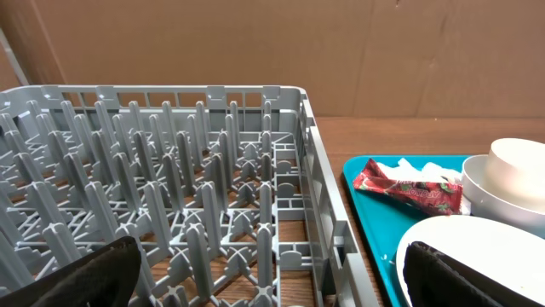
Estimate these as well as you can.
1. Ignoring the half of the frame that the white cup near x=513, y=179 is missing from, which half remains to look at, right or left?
right
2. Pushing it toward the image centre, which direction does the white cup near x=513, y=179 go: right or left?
left
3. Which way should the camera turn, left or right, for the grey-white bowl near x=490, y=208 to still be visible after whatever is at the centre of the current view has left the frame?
right
